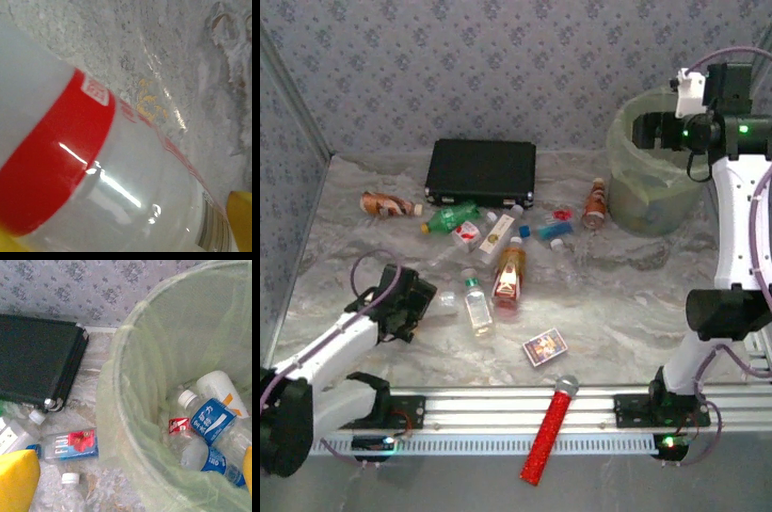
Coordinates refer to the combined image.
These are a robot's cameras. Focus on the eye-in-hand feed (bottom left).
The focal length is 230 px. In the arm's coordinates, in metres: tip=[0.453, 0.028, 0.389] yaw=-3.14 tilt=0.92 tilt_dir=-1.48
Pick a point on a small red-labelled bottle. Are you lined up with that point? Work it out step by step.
Small red-labelled bottle: pixel (178, 425)
Going straight down, the gripper lands at: (154, 472)
Error right in the picture ≈ 0.033 m
Error up in the picture ≈ 0.091 m
Picture right, in the arm's axes = (cos(yaw), sin(yaw)) = (cos(-3.14), sin(-3.14)) = (-1.000, -0.002)
Picture up, in the arm's axes = (-sin(yaw), cos(yaw)) = (0.002, -1.000)
Move = error right × picture right + error up × picture up = 0.033 × (-1.000, -0.002) + 0.091 × (0.002, -1.000) = (-0.033, -0.091) m
Target = tip + move = (0.453, 0.028) + (-0.033, -0.091) = (0.420, -0.063) m
Distance to move = √((-0.033)² + (-0.091)²) = 0.097 m
Lined up (within 0.02 m)? 0.097 ≥ 0.02, so no
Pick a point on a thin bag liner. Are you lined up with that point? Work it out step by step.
Thin bag liner: pixel (127, 357)
Going straight down, the gripper lands at: (154, 472)
Error right in the picture ≈ -0.022 m
Error up in the picture ≈ 0.104 m
Picture right, in the arm's axes = (cos(yaw), sin(yaw)) = (cos(-3.14), sin(-3.14)) = (-1.000, -0.002)
Picture up, in the arm's axes = (-sin(yaw), cos(yaw)) = (0.002, -1.000)
Move = error right × picture right + error up × picture up = -0.022 × (-1.000, -0.002) + 0.104 × (0.002, -1.000) = (0.022, -0.104) m
Target = tip + move = (0.453, 0.028) + (0.022, -0.104) = (0.475, -0.076) m
Distance to move = √(0.022² + (-0.104)²) = 0.106 m
Lined up (within 0.02 m)? 0.106 ≥ 0.02, so no
